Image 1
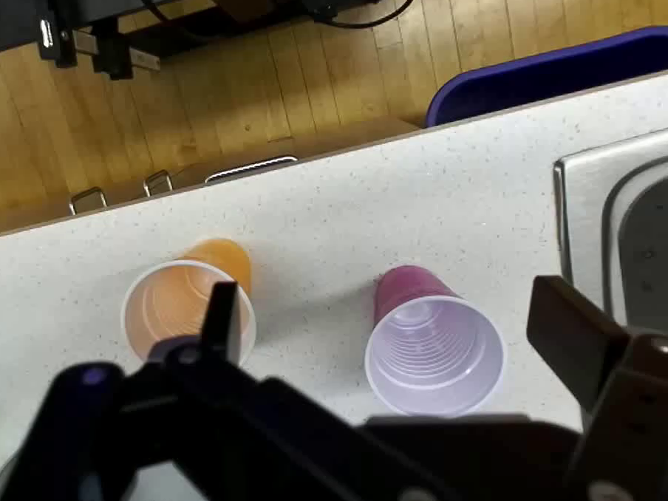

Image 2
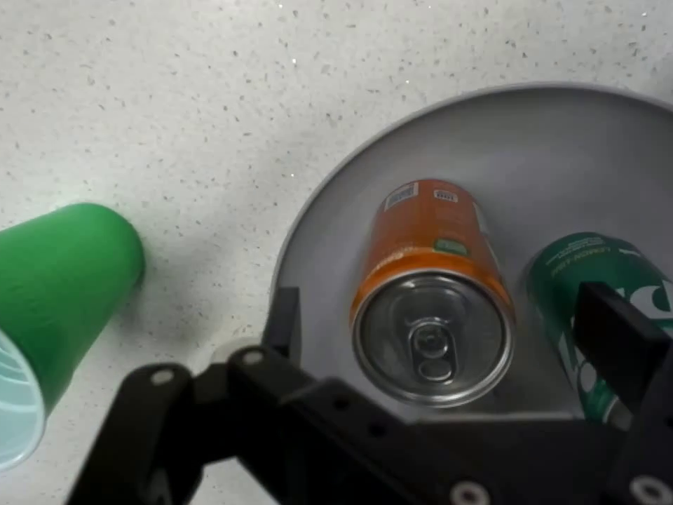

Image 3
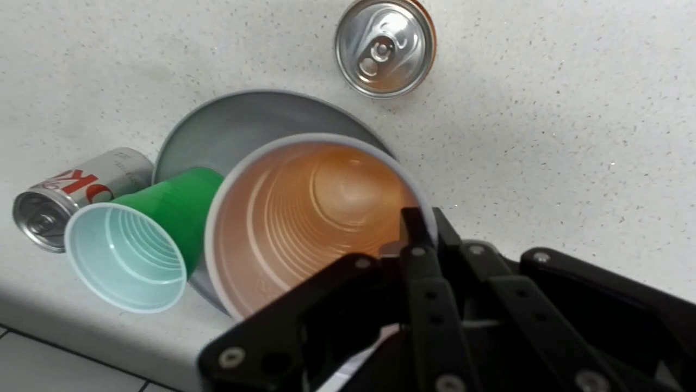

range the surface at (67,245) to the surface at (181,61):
170mm
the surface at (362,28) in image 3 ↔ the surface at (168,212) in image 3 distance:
188mm
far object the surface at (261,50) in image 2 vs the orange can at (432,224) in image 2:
The surface at (261,50) in image 2
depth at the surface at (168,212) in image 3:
289mm
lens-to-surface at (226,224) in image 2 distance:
276mm
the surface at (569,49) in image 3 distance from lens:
289mm
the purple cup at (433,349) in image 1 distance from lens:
437mm
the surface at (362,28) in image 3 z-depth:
211mm
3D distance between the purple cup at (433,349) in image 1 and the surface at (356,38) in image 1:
1083mm
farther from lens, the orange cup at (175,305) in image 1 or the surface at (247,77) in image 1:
The surface at (247,77) in image 1
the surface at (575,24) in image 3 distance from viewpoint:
282mm
